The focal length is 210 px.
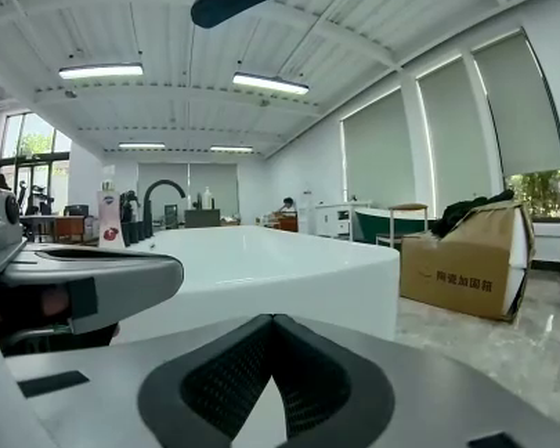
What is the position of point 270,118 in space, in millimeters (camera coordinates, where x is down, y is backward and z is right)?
(-2363, -4337, -208)

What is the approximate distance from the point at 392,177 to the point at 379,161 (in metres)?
0.364

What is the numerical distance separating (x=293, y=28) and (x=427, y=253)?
2.716 meters

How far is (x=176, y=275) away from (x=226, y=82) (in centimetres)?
376.9

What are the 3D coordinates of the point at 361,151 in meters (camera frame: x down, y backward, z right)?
(-1.255, -3.399, 1.430)

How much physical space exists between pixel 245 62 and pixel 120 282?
133.54 inches

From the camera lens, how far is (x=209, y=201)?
267.1cm

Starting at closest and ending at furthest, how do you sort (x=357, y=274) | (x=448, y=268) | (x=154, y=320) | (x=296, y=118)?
(x=154, y=320)
(x=357, y=274)
(x=448, y=268)
(x=296, y=118)

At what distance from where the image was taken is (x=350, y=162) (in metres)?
3.659

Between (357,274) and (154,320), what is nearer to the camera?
(154,320)

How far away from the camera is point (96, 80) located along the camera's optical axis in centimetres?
219.1

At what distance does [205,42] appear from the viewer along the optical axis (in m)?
2.017

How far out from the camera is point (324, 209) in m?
3.635

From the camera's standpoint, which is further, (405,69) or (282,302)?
(405,69)

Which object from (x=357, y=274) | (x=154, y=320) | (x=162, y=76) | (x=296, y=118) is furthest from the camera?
(x=296, y=118)

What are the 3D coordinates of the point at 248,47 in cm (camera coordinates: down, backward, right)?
(-230.8, -220.7, -40.6)

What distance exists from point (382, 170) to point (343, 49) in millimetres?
1880

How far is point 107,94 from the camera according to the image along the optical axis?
2.446m

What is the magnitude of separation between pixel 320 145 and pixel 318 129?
1.260 feet

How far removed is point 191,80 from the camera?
9.130 ft

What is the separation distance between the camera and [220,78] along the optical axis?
281.6 centimetres

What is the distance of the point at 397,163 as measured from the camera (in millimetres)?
2808
